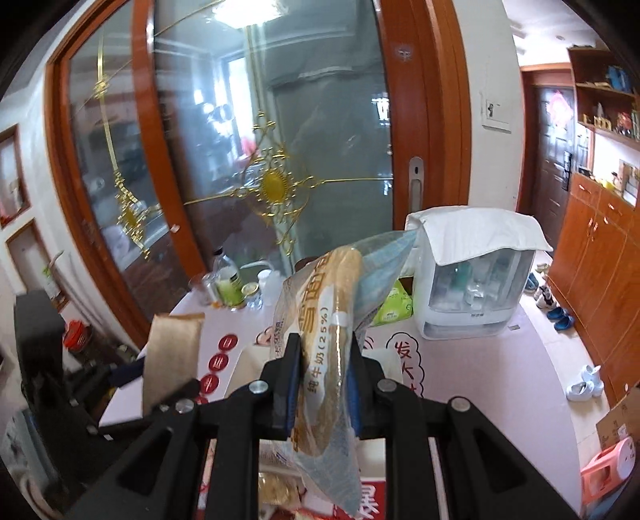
- closer to camera: the surface at [431, 230] or the surface at [306, 103]?
- The surface at [431, 230]
- Identify the one closer to the camera: the surface at [124, 344] or the surface at [215, 82].
- The surface at [215, 82]
- The surface at [393, 183] vs the surface at [198, 257]: is the first one farther from the camera? Write 1 for yes and 0 for no.
- 0
- Length of the straight line joining the surface at [198, 257] and the surface at [431, 230]?
- Approx. 26.7 inches
